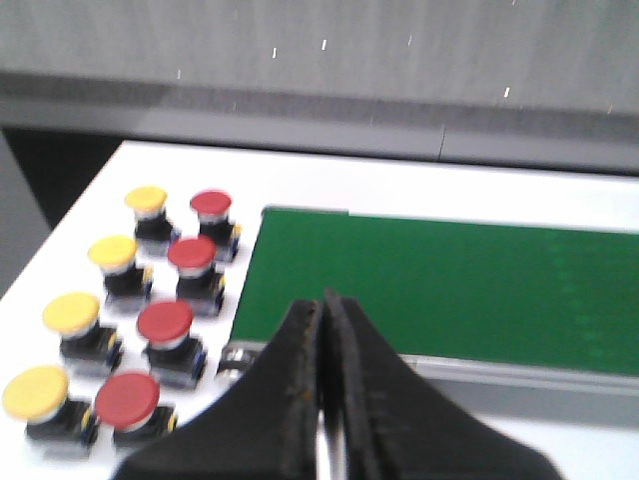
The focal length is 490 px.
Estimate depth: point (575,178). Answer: About 60.1cm
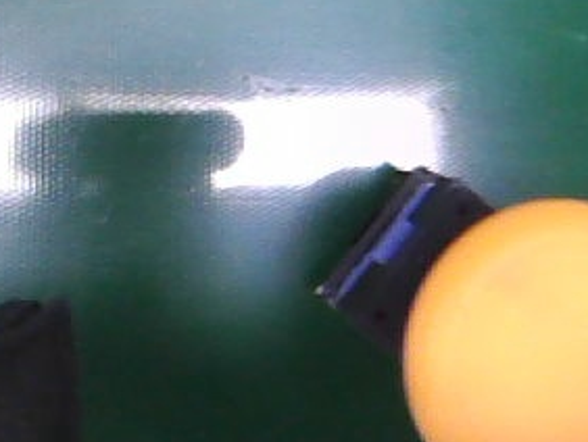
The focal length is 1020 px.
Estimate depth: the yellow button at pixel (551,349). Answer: About 13.8cm
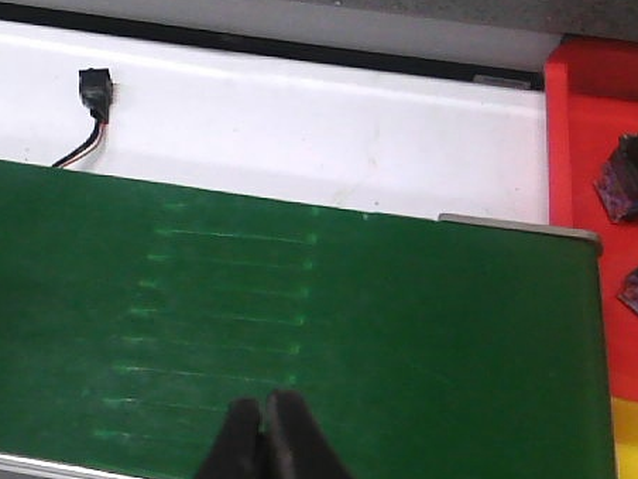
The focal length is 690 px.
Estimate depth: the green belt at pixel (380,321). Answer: About 31.7cm
